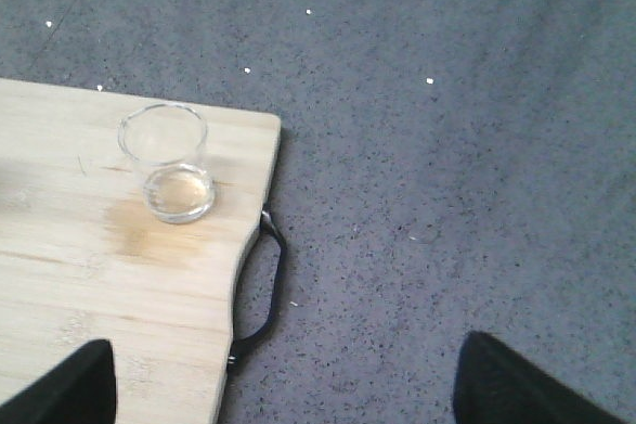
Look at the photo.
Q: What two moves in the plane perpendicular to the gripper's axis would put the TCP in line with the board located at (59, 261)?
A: 136 mm left, 58 mm down
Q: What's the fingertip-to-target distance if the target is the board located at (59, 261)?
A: 242 mm
